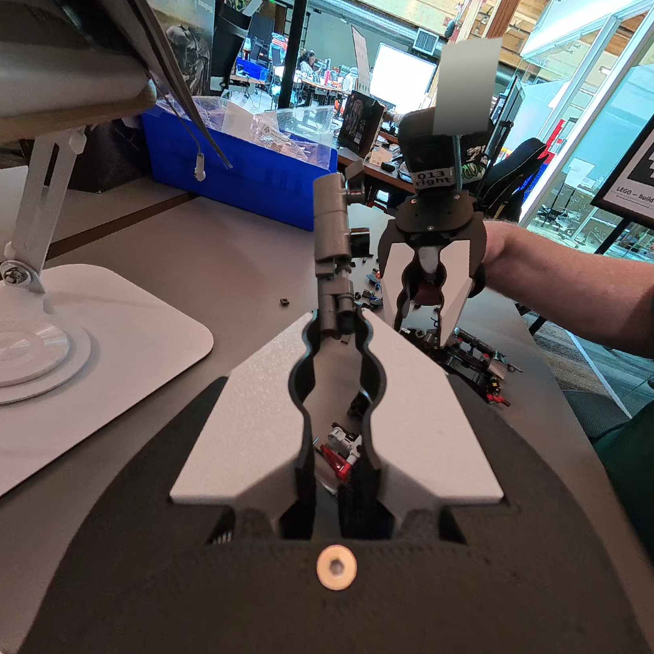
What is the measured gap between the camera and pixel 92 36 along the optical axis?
0.554 feet

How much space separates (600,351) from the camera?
2.468 metres

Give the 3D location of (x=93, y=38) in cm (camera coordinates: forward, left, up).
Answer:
(16.9, 11.3, 13.9)

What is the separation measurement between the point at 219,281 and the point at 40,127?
0.220 m

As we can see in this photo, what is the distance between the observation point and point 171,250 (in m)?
0.391

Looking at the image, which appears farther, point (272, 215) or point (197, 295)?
point (272, 215)

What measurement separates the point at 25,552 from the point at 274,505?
0.543 ft

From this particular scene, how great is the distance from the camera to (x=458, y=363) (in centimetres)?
29.8

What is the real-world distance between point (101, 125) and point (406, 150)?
0.388 meters

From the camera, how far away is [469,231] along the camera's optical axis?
0.288 metres

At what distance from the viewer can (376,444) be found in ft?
0.234

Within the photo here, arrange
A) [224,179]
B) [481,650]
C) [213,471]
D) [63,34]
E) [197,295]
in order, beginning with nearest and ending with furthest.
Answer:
[481,650] → [213,471] → [63,34] → [197,295] → [224,179]

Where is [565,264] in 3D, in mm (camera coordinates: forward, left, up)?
(352, -267, 68)

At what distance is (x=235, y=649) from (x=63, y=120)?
0.714ft

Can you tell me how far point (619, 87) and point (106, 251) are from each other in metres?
4.971

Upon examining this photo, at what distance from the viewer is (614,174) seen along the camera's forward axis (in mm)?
983

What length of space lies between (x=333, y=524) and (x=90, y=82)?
266mm

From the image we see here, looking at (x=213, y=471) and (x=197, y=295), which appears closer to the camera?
(x=213, y=471)

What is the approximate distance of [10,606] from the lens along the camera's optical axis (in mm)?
134

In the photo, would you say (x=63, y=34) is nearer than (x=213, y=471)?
No

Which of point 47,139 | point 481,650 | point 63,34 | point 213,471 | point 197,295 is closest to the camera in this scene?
point 481,650

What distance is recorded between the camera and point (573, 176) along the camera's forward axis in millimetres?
3722

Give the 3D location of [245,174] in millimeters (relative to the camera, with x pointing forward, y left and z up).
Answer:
(514, 124, 231)
